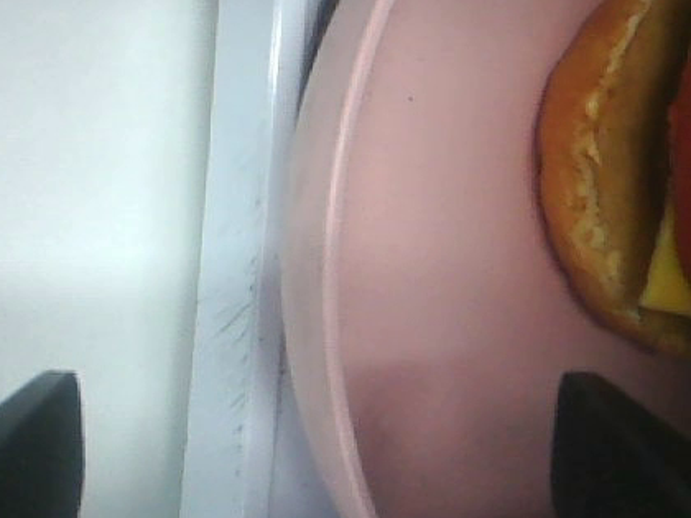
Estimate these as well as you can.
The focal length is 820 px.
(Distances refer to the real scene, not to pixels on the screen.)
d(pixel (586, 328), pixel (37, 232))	0.150 m
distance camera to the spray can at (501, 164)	no spray can in this image
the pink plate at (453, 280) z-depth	0.205 m
